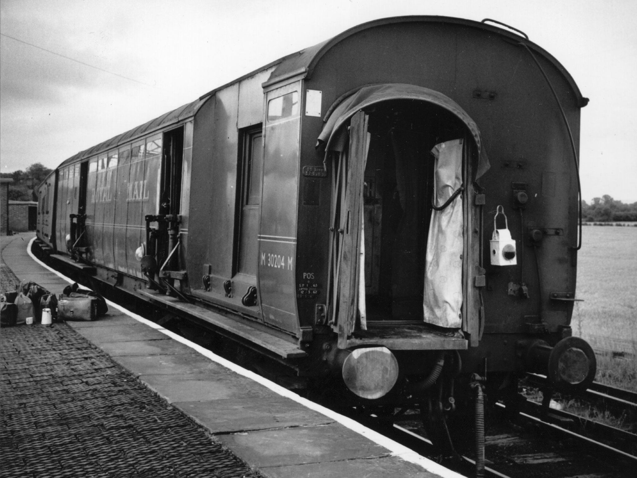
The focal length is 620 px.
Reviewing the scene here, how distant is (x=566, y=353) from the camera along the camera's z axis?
544cm

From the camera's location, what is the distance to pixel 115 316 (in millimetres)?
9258

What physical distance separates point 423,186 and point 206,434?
10.4 ft

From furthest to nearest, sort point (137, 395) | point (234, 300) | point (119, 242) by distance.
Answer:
point (119, 242) > point (234, 300) > point (137, 395)

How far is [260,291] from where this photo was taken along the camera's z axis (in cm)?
603

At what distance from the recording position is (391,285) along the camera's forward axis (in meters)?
6.15

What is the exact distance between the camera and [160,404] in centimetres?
492

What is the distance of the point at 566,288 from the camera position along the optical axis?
237 inches

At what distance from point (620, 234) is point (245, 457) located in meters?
25.1

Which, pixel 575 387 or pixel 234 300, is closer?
pixel 575 387

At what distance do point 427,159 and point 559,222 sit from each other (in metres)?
1.41

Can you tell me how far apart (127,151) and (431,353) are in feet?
26.7

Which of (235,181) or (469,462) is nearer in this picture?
(469,462)

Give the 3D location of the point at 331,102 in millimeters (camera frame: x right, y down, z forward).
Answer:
(108, -1168, 5336)

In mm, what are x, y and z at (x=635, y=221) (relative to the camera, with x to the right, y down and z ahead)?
(11926, -661, 23484)

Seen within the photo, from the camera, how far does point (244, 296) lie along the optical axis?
21.4ft

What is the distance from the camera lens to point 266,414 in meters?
4.64

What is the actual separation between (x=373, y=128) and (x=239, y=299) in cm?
239

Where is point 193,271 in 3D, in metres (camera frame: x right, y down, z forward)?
(-1.60, 0.41, 8.04)

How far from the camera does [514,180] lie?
5891 mm

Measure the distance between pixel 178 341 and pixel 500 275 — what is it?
379 cm

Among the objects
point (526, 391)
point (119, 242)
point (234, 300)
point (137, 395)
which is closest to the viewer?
point (137, 395)
